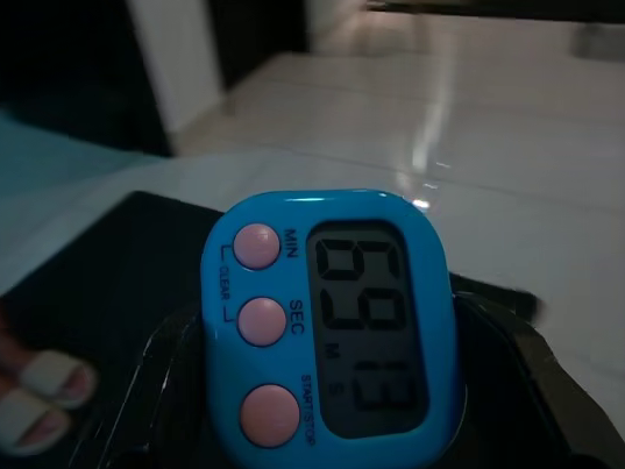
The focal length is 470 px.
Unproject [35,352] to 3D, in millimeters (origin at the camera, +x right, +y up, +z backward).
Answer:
(-503, -214, -835)

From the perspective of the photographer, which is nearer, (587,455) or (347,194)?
(587,455)

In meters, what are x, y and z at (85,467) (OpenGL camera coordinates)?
(-0.030, -0.031, -0.062)

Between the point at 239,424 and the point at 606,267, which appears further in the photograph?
the point at 606,267

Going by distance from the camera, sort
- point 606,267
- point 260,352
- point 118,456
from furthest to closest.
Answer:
point 606,267
point 260,352
point 118,456

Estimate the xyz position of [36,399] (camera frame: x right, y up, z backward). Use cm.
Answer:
(-48.1, -28.8, -80.1)

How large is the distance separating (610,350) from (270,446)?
938 millimetres

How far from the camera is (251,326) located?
90 mm

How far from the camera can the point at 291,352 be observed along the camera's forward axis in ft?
0.294

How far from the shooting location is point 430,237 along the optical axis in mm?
100

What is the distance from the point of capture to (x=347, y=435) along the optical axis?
87 millimetres

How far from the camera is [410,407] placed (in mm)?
90

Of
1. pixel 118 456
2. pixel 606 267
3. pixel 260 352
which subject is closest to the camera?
pixel 118 456

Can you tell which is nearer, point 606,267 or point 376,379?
point 376,379

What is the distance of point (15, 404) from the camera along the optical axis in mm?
798

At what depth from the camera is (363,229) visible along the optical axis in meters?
0.100

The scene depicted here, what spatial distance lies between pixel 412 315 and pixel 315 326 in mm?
20

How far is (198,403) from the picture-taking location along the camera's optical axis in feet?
0.280

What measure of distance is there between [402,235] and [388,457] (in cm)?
4.3

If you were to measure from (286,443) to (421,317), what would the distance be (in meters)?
0.035

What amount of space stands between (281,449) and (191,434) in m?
0.016

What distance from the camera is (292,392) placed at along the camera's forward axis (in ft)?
0.287
